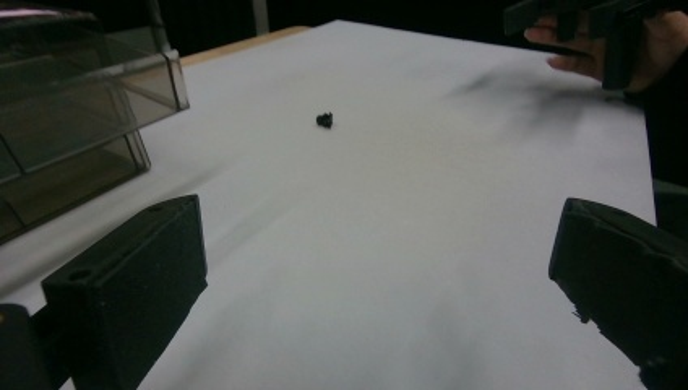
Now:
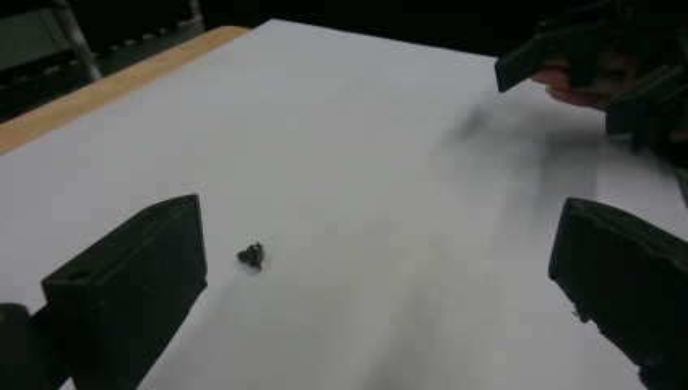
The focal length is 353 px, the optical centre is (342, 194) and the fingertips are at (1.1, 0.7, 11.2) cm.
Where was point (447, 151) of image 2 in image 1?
[460, 95]
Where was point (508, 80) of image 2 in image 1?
[513, 25]
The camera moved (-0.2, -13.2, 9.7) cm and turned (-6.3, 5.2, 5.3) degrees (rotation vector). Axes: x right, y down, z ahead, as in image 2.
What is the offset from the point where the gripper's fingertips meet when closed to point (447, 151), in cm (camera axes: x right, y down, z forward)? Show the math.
Match in image 1: (460, 95)
Lens distortion: small
Corrected for the turn = (460, 95) rotated by (6.3, -5.2, -5.3) degrees = (418, 45)
Parallax in y = 45 - 151 = -106 px
Pixels from centre = 45 - 194 = -149 px
Depth = (focal length * move down - pixels from centre * move ahead) / parallax = (353 * (-13.2) - (-149) * 9.7) / (-106) = (-4659.6 - (-1445.3)) / (-106) = -3214.3 / (-106) = 30.3 cm
Right of the camera = (x - centre x) * depth / focal length = (447 - 342) * 30.3 / 353 = 9.0 cm
Down from the camera = (y - centre y) * depth / focal length = (151 - 194) * 30.3 / 353 = -3.7 cm
From the fingertips = (right, down, depth) - fingertips = (9.0, -3.7, 30.3) - (1.1, 0.7, 11.2) = (7.9, -4.4, 19.1) cm
Between the fingers? no
